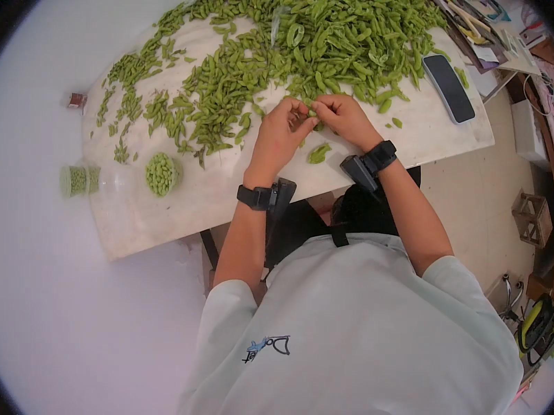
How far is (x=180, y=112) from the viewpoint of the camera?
419 millimetres

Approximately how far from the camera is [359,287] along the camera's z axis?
0.921 ft

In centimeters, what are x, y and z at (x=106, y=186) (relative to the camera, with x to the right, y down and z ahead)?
(-54.2, -7.3, 51.3)

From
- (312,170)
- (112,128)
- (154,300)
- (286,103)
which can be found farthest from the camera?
(154,300)

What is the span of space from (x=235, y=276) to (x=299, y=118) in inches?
11.22

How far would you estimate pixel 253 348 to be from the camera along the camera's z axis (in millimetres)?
237

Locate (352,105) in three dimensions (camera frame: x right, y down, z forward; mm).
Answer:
(115, -159, 286)

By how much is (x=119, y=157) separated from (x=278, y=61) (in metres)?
0.502

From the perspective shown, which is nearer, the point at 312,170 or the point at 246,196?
the point at 246,196

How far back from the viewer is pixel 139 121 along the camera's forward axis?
456mm

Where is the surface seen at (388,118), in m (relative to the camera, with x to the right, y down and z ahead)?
(0.207, -0.170, 0.336)

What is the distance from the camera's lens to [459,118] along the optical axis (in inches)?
11.22

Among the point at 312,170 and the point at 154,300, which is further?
the point at 154,300

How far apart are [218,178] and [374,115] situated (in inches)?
13.11

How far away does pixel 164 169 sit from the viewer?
393 mm

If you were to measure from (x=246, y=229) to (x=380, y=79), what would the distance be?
0.368m

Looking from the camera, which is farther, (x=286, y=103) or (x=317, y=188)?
(x=317, y=188)

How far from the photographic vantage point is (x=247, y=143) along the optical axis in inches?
15.77

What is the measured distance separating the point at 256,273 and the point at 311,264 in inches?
4.00

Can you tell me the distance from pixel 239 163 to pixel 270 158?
121 mm

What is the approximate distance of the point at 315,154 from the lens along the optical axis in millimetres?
372

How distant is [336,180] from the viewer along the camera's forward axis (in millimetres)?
374

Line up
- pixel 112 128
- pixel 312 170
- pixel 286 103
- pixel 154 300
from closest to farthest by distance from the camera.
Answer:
1. pixel 286 103
2. pixel 312 170
3. pixel 112 128
4. pixel 154 300
